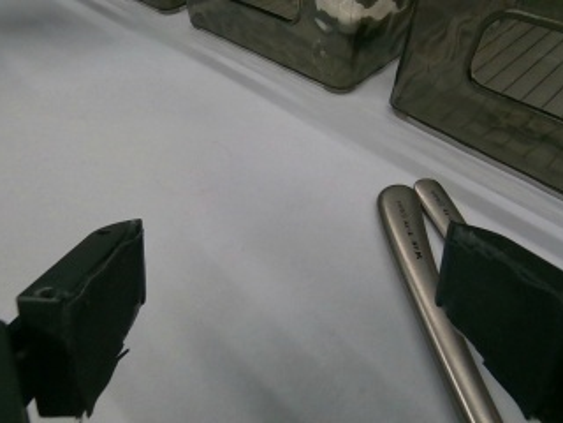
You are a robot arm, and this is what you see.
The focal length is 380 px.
Please tell me the depth of point 261,374 as seen from the camera. Roughly is fine. Answer: 13 cm
Guess how far point 328,164 is from the lens. Roughly is fine. Answer: 19 cm
closer to camera: point 556,83 or point 16,240? Answer: point 16,240
